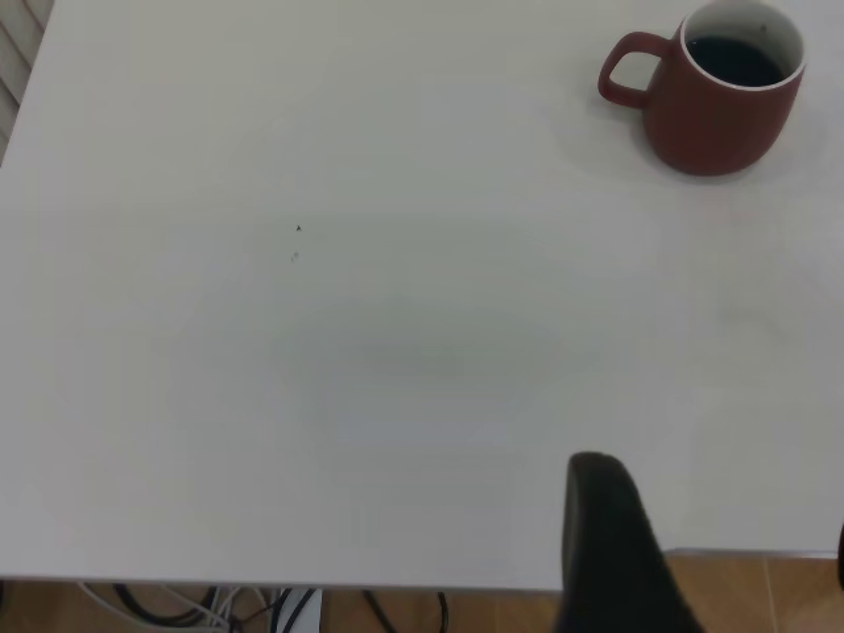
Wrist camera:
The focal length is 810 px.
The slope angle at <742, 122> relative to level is 87 degrees.
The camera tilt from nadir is 25 degrees.
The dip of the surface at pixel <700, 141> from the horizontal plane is 87 degrees.
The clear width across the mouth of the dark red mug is 70 mm.
